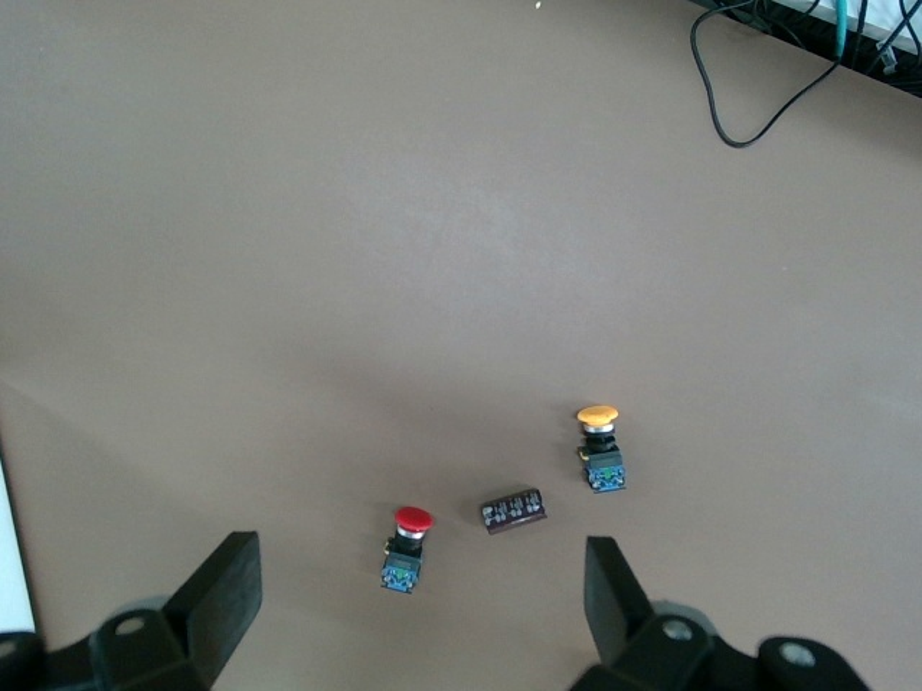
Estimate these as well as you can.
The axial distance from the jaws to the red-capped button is 14.9 inches.
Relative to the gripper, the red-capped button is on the left.
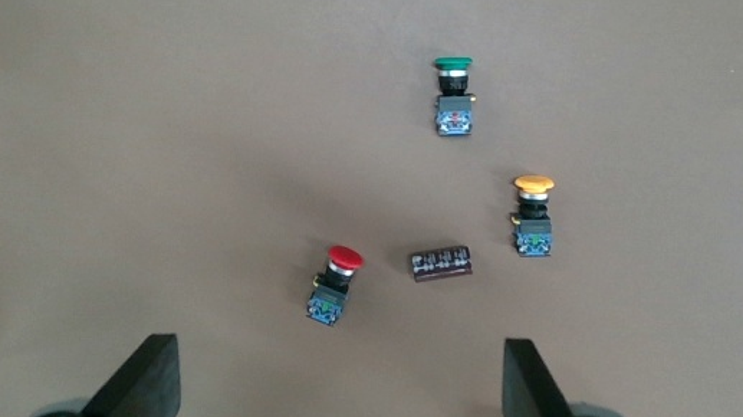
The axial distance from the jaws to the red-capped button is 16.2 inches.
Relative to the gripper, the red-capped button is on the left.
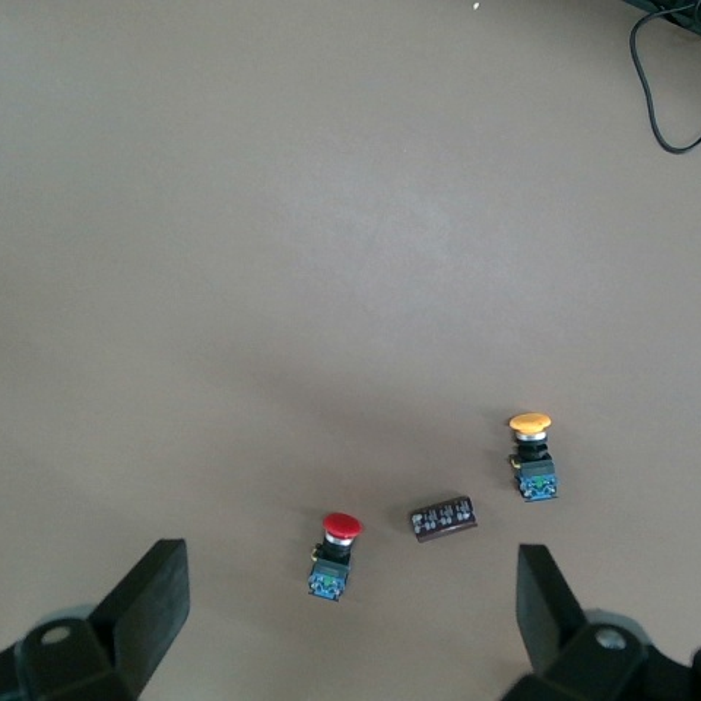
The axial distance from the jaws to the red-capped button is 14.8 inches.
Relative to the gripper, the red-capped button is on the left.
